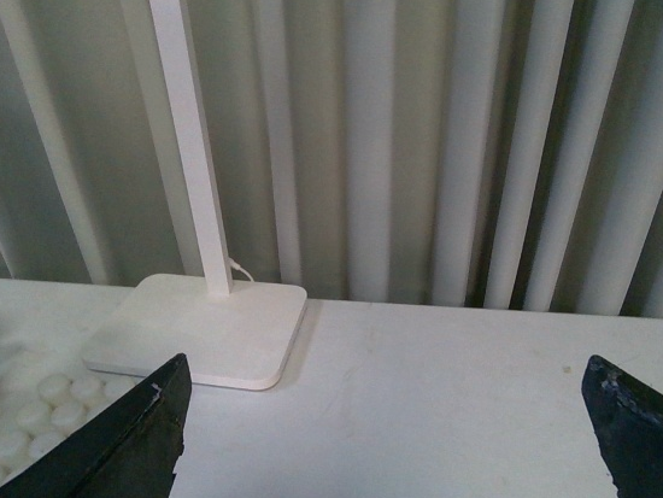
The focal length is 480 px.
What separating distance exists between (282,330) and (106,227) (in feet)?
1.09

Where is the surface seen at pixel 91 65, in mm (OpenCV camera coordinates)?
(-283, -216, 570)

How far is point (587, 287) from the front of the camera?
0.58m

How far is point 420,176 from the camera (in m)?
0.58

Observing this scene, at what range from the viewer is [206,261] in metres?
0.56

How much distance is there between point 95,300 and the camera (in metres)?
0.62

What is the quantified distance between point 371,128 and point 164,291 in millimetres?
321

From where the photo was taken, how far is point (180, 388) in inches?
3.68

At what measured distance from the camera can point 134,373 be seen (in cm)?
48.3

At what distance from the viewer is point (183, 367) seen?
0.10 meters

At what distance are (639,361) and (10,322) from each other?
0.72 metres

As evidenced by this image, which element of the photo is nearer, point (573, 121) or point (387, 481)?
point (387, 481)

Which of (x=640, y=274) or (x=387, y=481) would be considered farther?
(x=640, y=274)

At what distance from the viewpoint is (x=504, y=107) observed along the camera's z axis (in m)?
0.52

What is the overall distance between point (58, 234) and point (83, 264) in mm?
55

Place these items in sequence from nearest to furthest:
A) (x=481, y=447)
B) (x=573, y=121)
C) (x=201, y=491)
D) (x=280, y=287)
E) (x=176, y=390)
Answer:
(x=176, y=390) → (x=201, y=491) → (x=481, y=447) → (x=573, y=121) → (x=280, y=287)

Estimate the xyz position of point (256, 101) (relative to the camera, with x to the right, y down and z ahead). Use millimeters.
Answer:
(-88, -172, 567)

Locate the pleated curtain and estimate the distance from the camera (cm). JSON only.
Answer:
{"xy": [458, 122], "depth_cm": 51.4}
